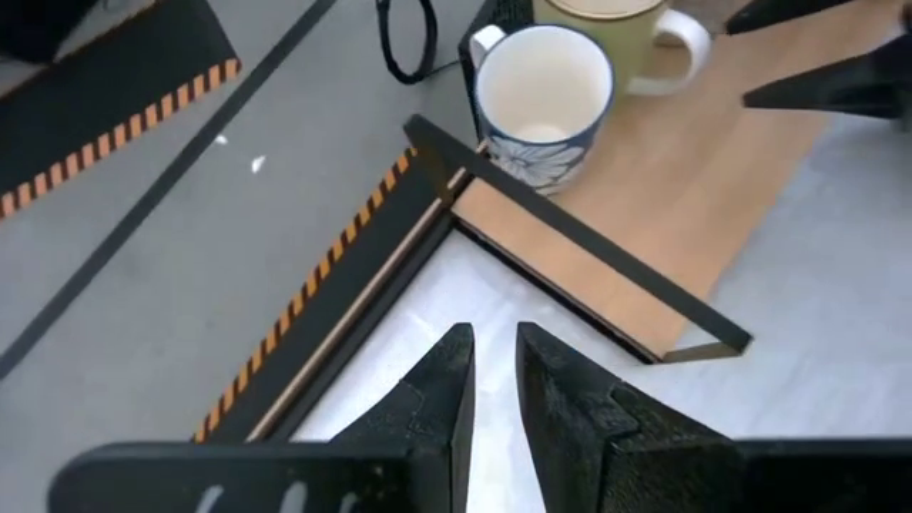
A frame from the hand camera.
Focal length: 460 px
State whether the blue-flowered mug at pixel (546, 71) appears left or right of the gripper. right
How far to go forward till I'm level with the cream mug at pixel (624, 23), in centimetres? 20.4 centimetres
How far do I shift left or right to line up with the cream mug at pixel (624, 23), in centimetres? 8.6 centimetres right
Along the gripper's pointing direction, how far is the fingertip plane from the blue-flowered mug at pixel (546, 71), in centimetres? 20.5 centimetres
